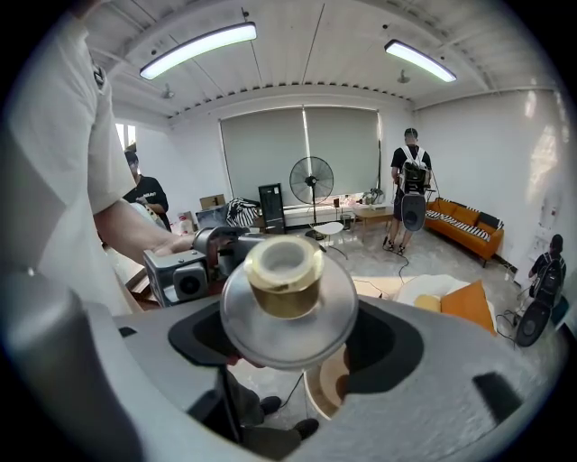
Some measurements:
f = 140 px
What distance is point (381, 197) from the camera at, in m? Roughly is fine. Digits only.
2.9
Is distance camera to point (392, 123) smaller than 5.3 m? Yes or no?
yes
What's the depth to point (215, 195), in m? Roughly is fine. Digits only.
2.8
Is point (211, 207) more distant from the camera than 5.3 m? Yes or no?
no
